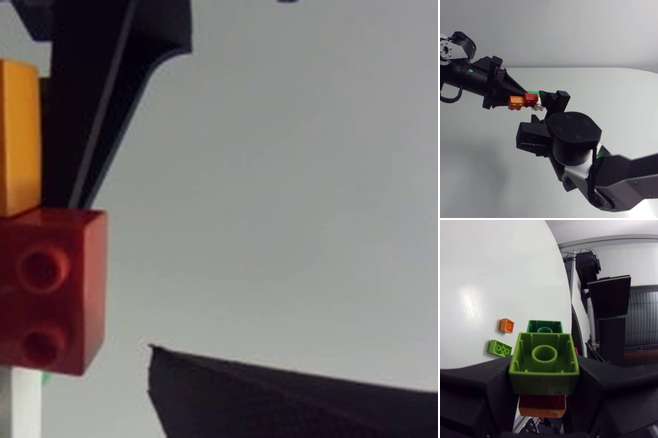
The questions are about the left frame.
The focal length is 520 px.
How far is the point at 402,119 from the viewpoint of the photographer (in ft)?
2.642

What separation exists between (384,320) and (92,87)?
0.733 metres

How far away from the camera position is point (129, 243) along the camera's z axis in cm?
69.0

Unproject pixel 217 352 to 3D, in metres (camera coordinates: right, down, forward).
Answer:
(0.005, 0.179, 0.701)

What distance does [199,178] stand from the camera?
720 mm

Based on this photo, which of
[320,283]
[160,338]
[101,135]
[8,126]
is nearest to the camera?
[8,126]

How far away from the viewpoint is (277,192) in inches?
29.26

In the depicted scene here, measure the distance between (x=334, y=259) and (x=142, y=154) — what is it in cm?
31.5

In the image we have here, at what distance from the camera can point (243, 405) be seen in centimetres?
8.0

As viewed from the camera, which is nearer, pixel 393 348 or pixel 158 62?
pixel 158 62

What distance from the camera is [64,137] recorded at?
114mm

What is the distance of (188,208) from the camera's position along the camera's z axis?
0.712 meters

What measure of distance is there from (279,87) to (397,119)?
211mm

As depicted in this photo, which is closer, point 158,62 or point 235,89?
point 158,62

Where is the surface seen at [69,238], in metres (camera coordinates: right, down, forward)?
(-0.029, 0.004, 0.097)

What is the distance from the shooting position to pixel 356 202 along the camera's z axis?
77.0cm

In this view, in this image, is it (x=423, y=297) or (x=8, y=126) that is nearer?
(x=8, y=126)

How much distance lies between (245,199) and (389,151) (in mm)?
258

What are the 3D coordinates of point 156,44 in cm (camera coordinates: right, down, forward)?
(-1.6, -5.2, 15.0)

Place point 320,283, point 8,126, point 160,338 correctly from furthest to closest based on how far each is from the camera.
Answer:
point 320,283, point 160,338, point 8,126

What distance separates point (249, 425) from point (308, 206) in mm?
688

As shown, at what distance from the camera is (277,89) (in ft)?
2.498

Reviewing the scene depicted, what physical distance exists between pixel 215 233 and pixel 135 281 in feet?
0.417
